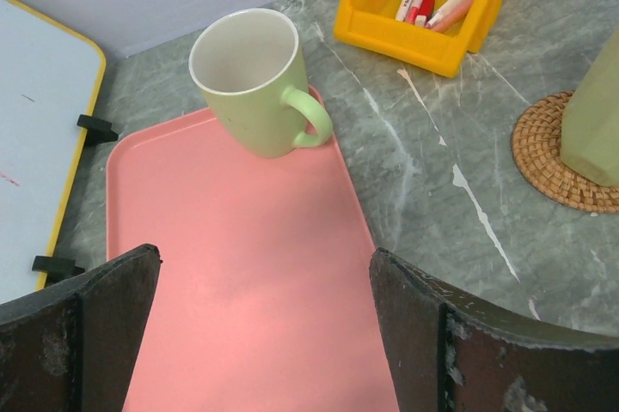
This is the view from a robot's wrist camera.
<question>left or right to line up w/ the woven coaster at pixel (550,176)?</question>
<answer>right</answer>
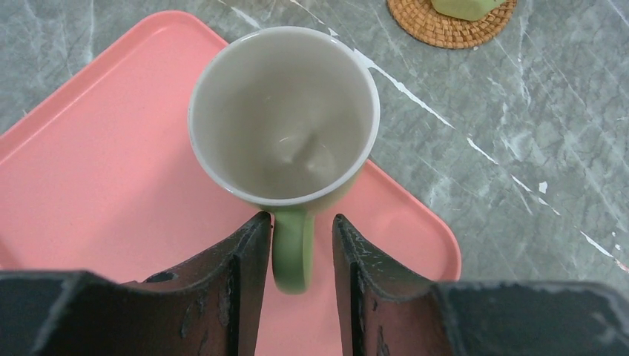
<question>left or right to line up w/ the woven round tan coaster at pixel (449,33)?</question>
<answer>right</answer>
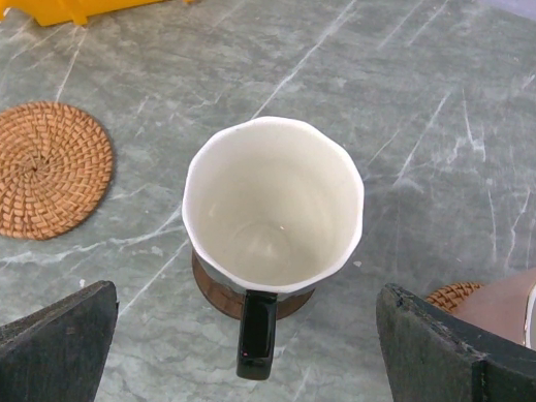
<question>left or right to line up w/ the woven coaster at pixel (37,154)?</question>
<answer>left</answer>
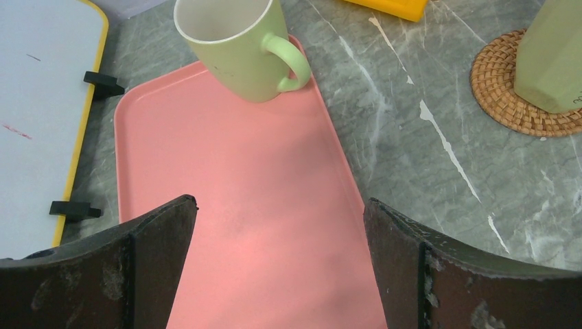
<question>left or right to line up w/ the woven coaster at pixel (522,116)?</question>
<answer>right</answer>
